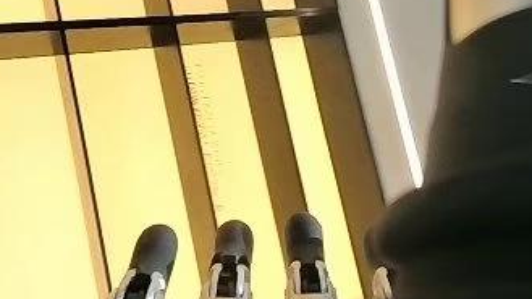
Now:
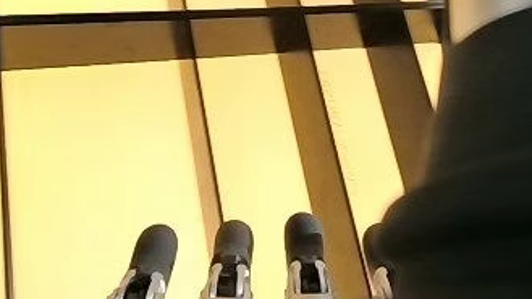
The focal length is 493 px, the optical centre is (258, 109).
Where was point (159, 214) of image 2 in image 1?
[39, 207]
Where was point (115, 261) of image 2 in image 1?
out of view
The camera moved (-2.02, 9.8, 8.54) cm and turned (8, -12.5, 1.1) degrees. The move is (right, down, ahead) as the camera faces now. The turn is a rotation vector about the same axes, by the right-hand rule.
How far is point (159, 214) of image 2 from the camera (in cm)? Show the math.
Match in image 1: (39, 207)
Lens distortion: small
With the camera's turn undone = (39, 207) rotated by (-8, 12.5, -1.1) degrees = (155, 275)
Parallax in y = 275 − 214 = 61 px
Pixels from centre = 275 − 109 = 166 px
Depth = (focal length × move down − pixels from centre × move ahead) ÷ parallax = (493 × 9.8 − 166 × 8.54) ÷ 61 = (4831.4 − 1417.64) ÷ 61 = 3413.76 ÷ 61 = 56.0 cm
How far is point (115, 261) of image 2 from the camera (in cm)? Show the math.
Match in image 1: out of view, so can't triangulate
Depth ≈ 54.0 cm
